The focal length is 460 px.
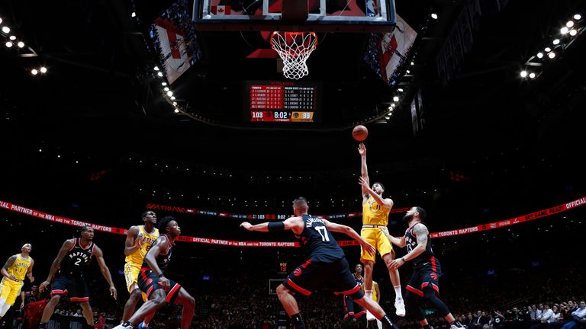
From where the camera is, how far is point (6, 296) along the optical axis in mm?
11938

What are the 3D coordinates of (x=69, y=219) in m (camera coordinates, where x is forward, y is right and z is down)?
(22.58, -10.89, 2.70)

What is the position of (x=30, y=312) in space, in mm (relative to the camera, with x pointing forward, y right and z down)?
(9930, -5623, 3184)

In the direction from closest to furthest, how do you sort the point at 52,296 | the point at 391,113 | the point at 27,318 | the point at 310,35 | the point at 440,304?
1. the point at 440,304
2. the point at 52,296
3. the point at 27,318
4. the point at 310,35
5. the point at 391,113

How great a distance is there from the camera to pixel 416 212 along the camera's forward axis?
7523 millimetres

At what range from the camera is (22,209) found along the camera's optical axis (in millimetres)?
20500

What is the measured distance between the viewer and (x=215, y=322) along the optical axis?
24625 millimetres

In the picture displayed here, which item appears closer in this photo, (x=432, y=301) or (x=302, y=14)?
(x=432, y=301)

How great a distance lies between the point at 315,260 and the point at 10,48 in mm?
14695

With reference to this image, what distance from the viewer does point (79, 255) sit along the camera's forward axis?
850 centimetres

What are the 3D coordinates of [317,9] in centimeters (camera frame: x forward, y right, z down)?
(862, 45, -289)

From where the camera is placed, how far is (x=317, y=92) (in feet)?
56.1

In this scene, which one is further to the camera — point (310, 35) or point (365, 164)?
point (310, 35)

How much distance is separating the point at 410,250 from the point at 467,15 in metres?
8.79

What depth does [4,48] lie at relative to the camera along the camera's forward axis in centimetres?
1597

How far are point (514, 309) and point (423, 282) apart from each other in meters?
14.7

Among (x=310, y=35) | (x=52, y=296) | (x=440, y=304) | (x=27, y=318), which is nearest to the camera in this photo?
(x=440, y=304)

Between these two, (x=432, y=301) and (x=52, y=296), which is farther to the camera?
(x=52, y=296)

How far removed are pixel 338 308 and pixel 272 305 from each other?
4.01 metres

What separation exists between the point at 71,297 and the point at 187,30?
979cm

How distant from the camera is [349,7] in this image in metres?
9.31

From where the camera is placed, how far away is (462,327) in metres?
6.46

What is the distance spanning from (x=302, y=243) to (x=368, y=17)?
181 inches
